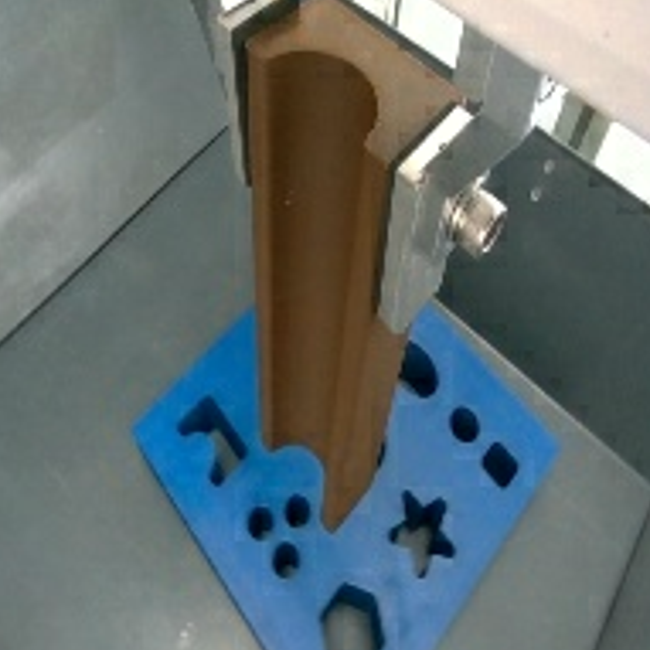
| point (11, 342) camera distance (m) | 0.47 |
| sensor-to-point (222, 11) distance (m) | 0.13 |
| lens-to-point (110, 559) distance (m) | 0.40 |
| depth at point (342, 301) (m) | 0.17 |
| point (96, 280) distance from viewpoint (m) | 0.50 |
